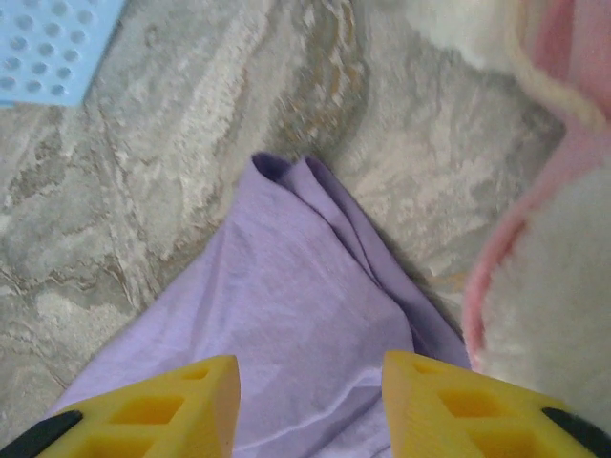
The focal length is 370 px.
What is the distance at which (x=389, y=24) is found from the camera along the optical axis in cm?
16.3

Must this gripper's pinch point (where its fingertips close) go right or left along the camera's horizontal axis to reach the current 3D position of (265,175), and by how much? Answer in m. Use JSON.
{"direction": "left", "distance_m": 0.023}

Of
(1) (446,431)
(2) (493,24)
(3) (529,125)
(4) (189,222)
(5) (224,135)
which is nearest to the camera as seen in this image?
(1) (446,431)

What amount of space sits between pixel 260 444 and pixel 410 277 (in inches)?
5.51

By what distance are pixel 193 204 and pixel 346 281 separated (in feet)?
0.384

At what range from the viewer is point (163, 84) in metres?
0.241

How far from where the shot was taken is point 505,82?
144 mm

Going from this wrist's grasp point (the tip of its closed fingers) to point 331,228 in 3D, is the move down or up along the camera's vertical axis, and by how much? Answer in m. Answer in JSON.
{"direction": "up", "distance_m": 0.036}

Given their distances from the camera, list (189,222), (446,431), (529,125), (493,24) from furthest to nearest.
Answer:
(189,222) → (529,125) → (493,24) → (446,431)

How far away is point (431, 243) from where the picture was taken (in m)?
0.167

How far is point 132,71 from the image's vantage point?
0.837ft

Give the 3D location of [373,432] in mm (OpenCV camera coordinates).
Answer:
(34, 102, 186)

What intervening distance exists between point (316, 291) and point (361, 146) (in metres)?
0.077

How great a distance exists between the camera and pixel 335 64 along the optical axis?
0.586ft

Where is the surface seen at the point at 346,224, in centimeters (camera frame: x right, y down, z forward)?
(1.9, -0.2, 18.2)

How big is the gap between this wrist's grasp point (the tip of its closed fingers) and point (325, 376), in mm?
112

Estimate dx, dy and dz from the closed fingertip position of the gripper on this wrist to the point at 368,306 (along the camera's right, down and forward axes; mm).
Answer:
(28, 2, 87)

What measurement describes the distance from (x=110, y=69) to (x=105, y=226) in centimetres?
11.9

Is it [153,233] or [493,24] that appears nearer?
[493,24]

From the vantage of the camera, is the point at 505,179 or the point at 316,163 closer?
the point at 505,179

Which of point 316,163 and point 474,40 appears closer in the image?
point 474,40

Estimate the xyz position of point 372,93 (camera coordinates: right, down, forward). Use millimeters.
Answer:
(30, -63, 172)

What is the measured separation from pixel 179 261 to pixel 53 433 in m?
0.204

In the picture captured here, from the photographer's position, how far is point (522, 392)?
0.068 m

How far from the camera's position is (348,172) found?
0.600 ft

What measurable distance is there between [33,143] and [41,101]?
0.317 ft

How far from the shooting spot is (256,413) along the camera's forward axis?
22.3 centimetres
